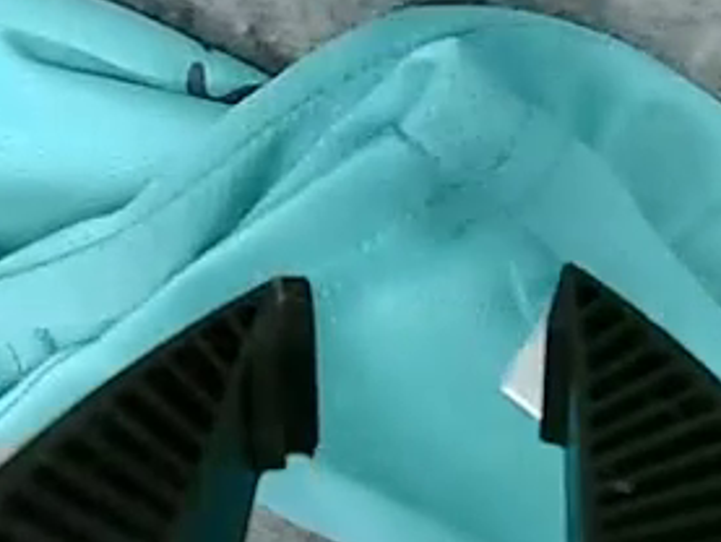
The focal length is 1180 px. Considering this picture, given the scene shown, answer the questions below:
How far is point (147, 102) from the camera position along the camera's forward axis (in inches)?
6.13

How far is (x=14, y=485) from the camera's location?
0.325ft

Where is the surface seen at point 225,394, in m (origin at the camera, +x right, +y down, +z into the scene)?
(-0.013, 0.011, 0.113)

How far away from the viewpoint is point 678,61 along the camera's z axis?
0.503ft

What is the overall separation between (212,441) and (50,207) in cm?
6.9

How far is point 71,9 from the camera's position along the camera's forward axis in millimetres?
151

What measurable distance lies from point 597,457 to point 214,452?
33 millimetres

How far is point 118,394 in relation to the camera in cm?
11.0

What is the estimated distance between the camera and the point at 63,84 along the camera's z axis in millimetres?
154

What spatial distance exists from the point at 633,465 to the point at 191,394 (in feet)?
0.132

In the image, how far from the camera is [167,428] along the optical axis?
107 millimetres

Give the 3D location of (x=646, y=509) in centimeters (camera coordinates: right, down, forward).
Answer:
(2.2, 1.8, 9.5)

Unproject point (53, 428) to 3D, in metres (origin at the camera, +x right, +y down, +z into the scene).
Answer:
(-0.027, 0.013, 0.106)

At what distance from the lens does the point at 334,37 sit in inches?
6.22

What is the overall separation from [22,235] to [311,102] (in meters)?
0.048

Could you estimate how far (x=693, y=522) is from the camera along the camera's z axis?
94 millimetres

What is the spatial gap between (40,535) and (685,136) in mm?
94
